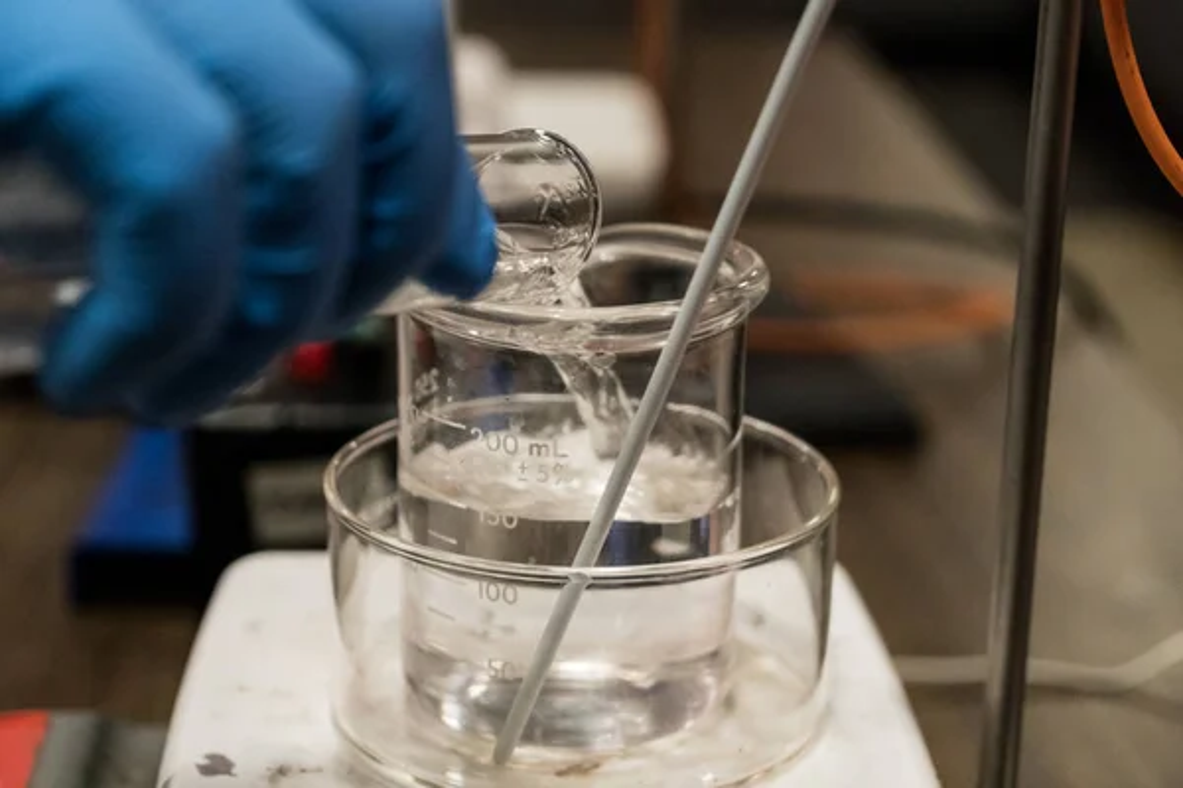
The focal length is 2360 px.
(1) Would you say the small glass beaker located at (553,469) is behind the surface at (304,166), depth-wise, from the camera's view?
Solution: Yes
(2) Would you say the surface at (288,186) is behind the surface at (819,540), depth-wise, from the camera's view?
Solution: No
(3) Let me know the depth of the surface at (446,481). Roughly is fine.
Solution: Roughly 0.47m
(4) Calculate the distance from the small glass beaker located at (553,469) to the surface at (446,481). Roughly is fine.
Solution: Roughly 0.02m
